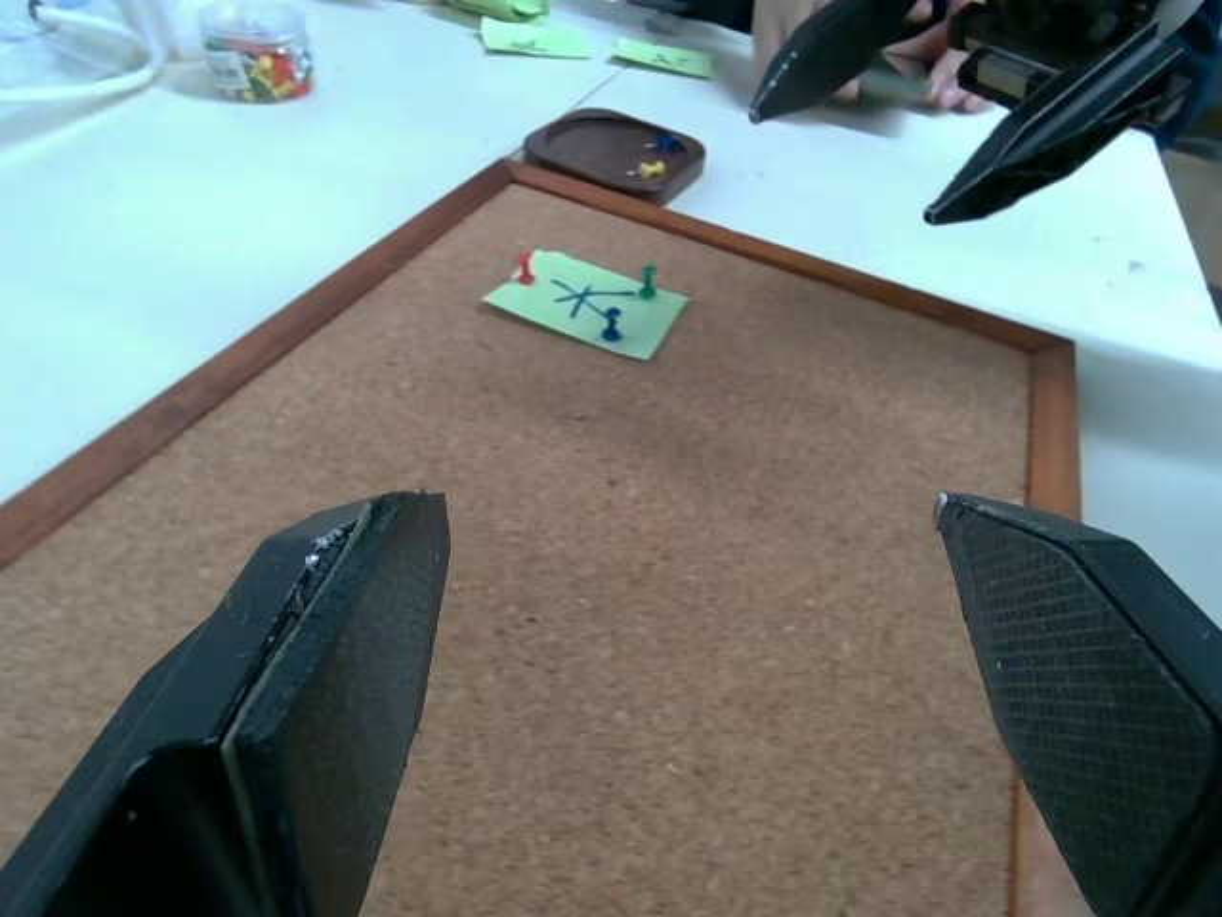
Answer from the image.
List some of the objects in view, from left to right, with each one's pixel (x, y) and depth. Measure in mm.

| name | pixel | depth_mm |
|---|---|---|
| brown wooden tray | [107, 556] | 207 |
| clear plastic jar | [256, 52] | 439 |
| green sticky note | [497, 35] | 577 |
| green sticky note | [568, 295] | 322 |
| brown wooden tray | [606, 148] | 439 |
| green sticky note | [686, 62] | 600 |
| cork board | [703, 646] | 206 |

